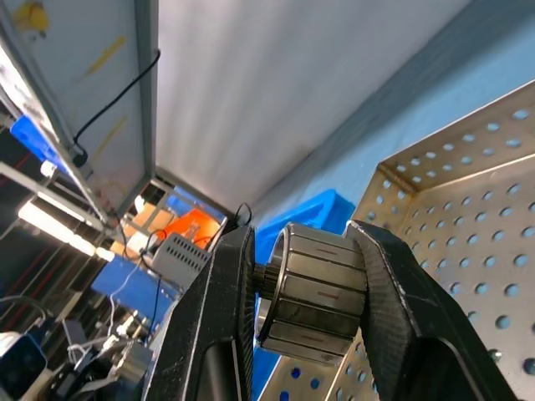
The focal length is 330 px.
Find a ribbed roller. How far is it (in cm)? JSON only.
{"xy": [313, 286], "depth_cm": 8.4}
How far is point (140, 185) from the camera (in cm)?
130.9
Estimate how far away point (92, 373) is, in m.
0.299
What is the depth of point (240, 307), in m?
0.066
